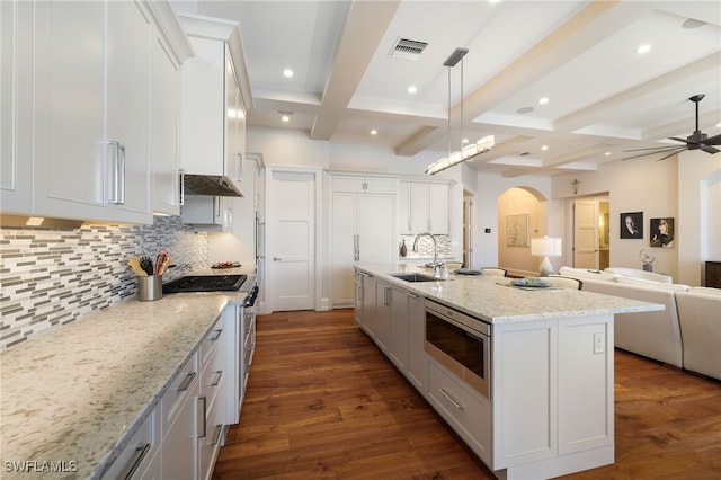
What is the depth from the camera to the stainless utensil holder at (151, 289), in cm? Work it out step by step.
Edge pixels: (149, 275), (149, 301)
True size across the view ≈ 16.2 cm
Size in pixels = 301 - 275 = 26 px
Focal length ≈ 290 px
Distance = focal length · true size / size in pixels = 290 · 16.2 / 26 = 180.7 cm
